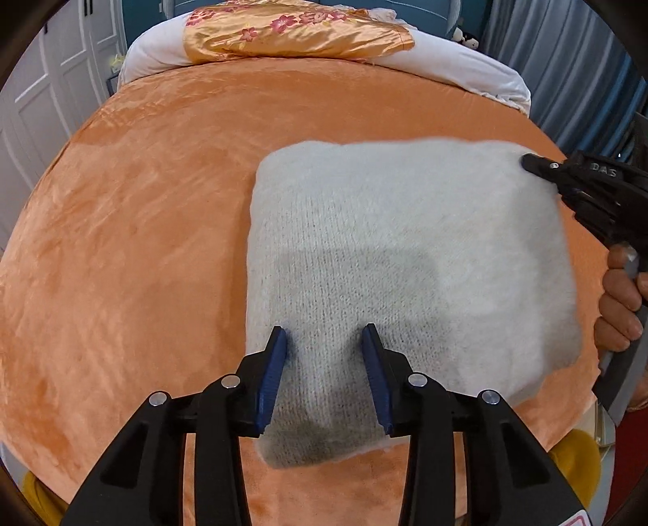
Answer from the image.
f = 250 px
what depth is the surface at 431,162 at
[cm] Tell me briefly.
Maybe 20.5 cm.
How far from the camera would you say the surface at 130,376 is, in cm? Tell me briefly.
14.2 cm.
How far from the camera would you say the surface at 363,202 is, in cm? Answer in a sentence.
That's 17.6 cm.
Need depth of the surface at 386,440 from the camera. [cm] Answer in a sentence.
It's 11.2 cm away.
Where along the depth axis is the surface at 355,128, counting from the camera, in cm? Tell me briefly.
Somewhere near 33.7 cm.
Please report the distance between the lens and the surface at 337,391. [cm] Answer in a sentence.
The camera is 11.6 cm from the surface at 337,391.
